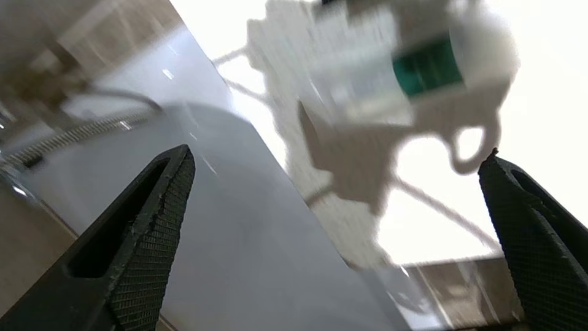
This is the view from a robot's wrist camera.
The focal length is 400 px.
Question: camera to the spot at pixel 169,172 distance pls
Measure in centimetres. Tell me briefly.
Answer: The z-distance from the camera to the spot at pixel 169,172 is 10.6cm.

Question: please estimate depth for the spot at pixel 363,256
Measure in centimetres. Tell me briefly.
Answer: From the lens, the spot at pixel 363,256 is about 30.0cm away.

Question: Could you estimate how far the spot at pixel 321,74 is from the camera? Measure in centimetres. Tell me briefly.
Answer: The estimated depth of the spot at pixel 321,74 from the camera is 22.3cm.

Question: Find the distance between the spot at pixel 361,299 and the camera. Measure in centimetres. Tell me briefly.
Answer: From the lens, the spot at pixel 361,299 is about 126.7cm away.

